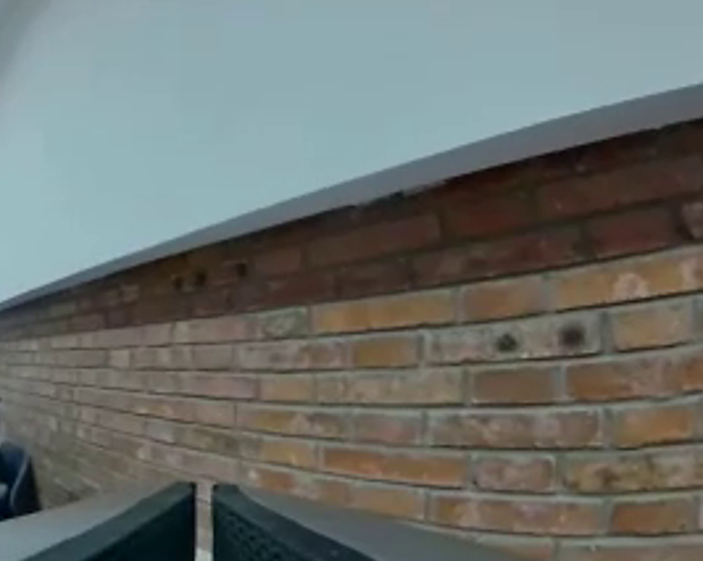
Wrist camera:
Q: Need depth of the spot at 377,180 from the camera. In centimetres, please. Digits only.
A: 54
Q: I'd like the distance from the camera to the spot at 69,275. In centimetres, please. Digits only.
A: 82
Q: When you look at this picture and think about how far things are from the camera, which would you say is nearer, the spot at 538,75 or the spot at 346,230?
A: spot at 538,75
